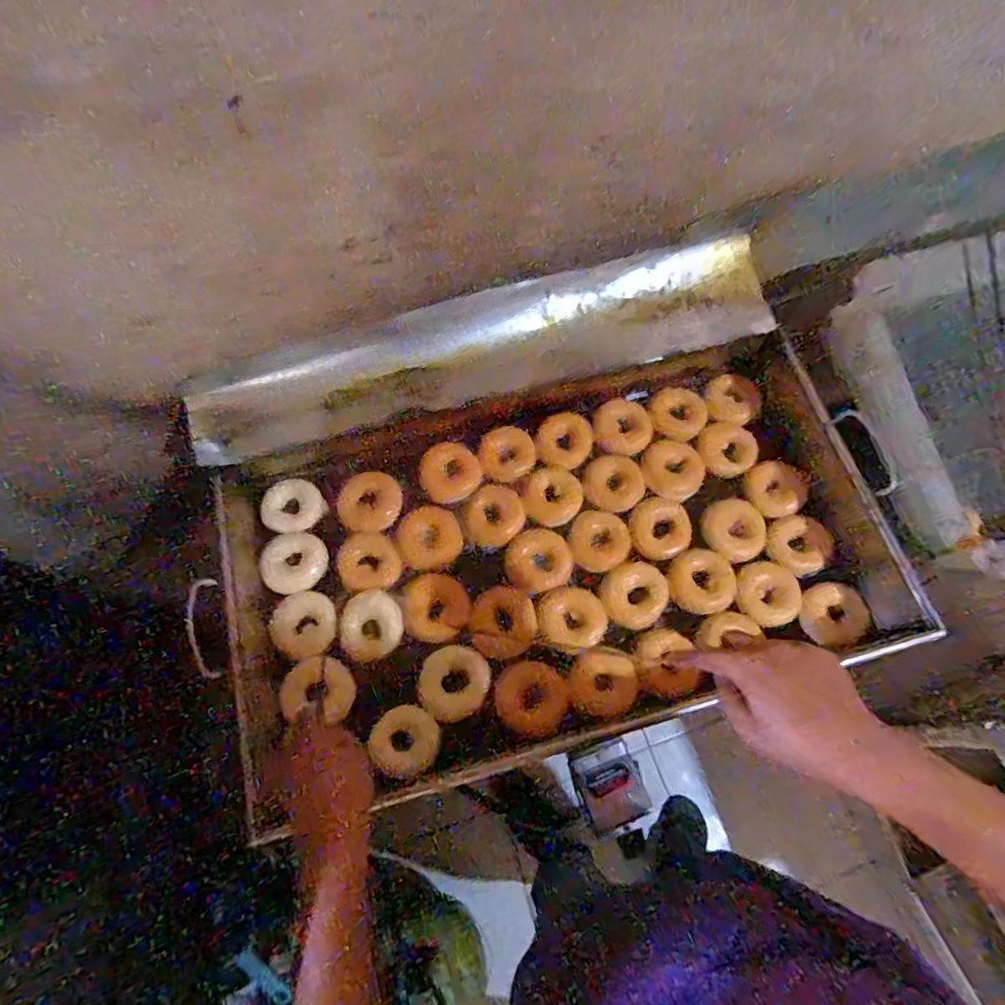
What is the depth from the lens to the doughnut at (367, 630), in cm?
79.3
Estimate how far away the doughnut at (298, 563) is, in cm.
81.3
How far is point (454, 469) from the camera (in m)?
0.86
